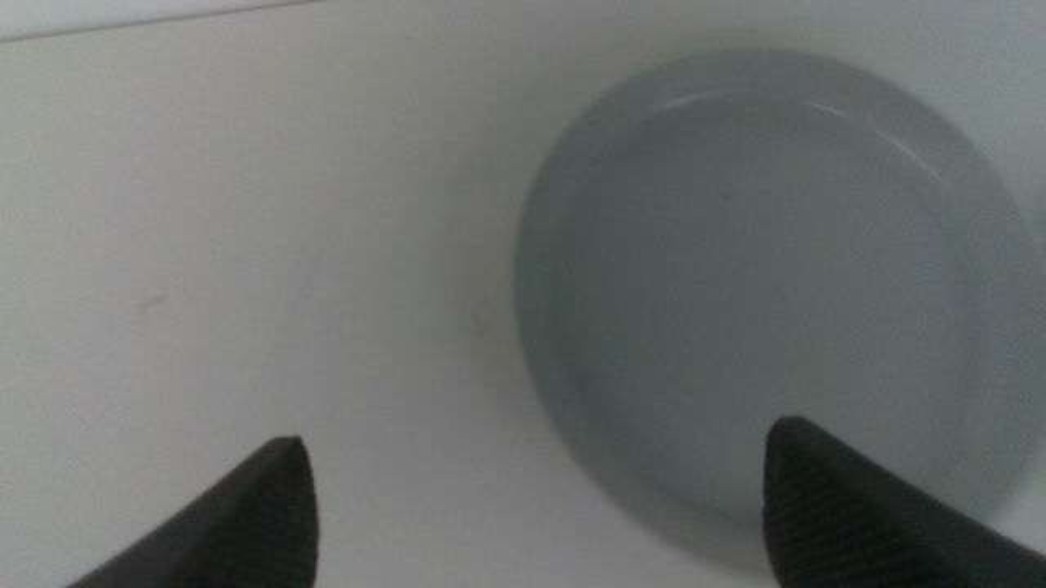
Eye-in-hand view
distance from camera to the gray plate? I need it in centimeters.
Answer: 26.8 cm
